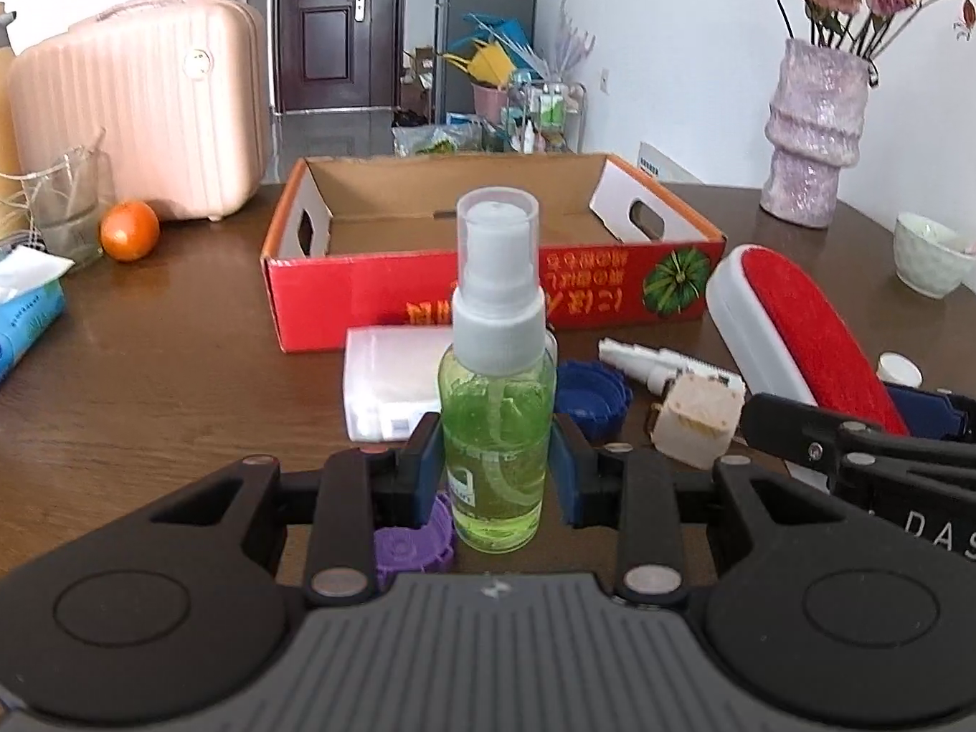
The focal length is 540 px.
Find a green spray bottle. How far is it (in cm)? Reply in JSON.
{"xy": [499, 371], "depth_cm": 12.1}
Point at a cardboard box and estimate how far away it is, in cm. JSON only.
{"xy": [599, 261], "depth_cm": 35.9}
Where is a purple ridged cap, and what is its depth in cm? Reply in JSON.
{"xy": [423, 549], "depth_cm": 21.0}
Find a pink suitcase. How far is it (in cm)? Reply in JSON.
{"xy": [164, 73], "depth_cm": 42.0}
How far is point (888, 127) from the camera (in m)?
0.652
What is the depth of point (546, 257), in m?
0.346
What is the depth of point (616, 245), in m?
0.355
